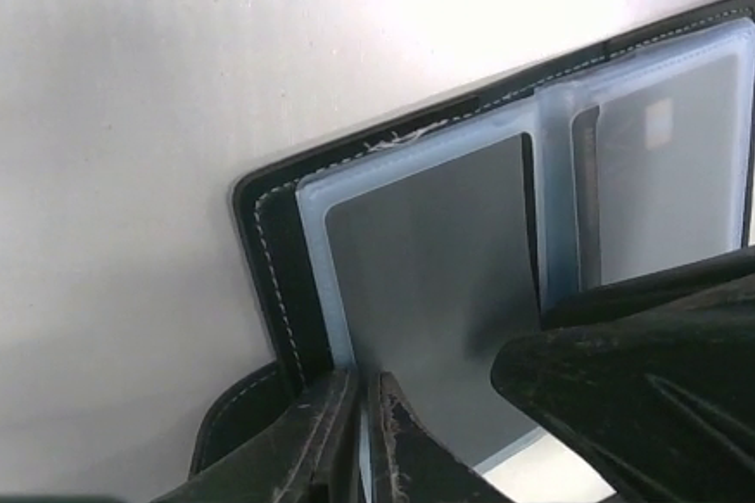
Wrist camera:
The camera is 0.119 m above the table.
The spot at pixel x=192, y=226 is 0.000 m above the table.
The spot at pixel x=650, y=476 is 0.055 m above the table.
